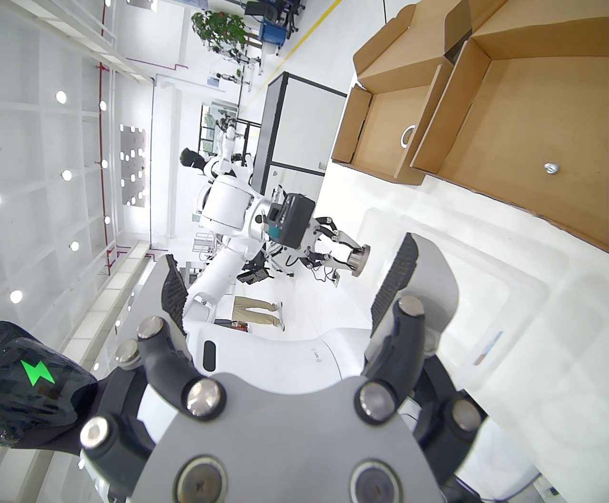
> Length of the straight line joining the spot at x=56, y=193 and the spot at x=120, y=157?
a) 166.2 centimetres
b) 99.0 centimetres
a
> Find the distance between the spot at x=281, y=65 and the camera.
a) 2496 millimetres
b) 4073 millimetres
b
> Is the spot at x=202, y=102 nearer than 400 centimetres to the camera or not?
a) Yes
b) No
b
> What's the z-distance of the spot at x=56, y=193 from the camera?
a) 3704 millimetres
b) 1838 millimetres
a
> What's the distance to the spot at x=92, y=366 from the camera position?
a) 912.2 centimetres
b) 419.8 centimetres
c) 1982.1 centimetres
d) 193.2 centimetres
b
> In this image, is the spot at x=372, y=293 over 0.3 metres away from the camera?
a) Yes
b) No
a
